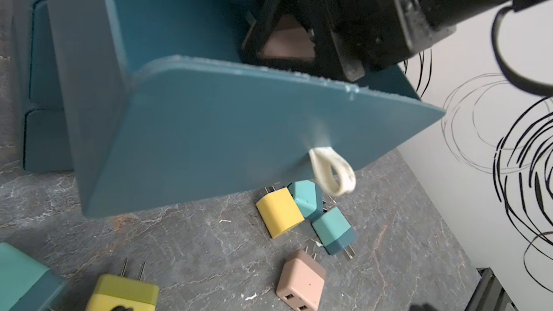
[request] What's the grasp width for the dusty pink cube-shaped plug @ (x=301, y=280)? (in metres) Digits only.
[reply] 0.045
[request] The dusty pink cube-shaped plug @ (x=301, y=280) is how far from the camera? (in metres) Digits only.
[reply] 0.291
